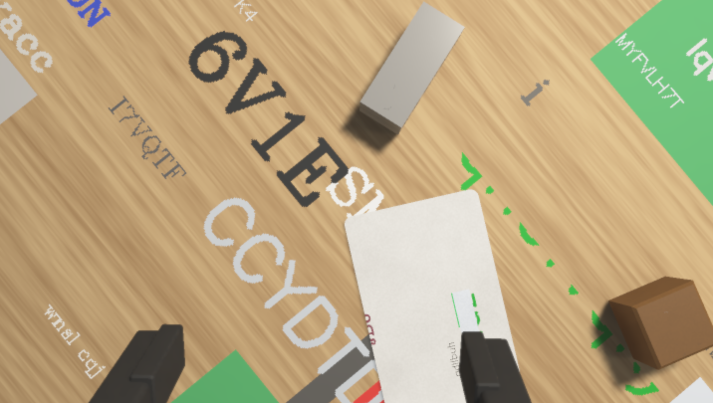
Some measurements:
What's the distance from my viewpoint to the point at (187, 248)? [centimetres]

27 cm

the camera and the point at (104, 337) less than 20 cm apart? True or false?

false

Estimate depth: the block located at (410, 68). [centimetres]

25 cm

What distance separates the cube located at (664, 321) from the point at (645, 53)? [centimetres]

11 cm

Find the depth of the cube located at (664, 321). [centimetres]

24 cm

Please report the distance between the lens and the point at (626, 181). [centimetres]

27 cm

If I'm looking through this camera, how far away is the card located at (425, 301)? [centimetres]

27 cm

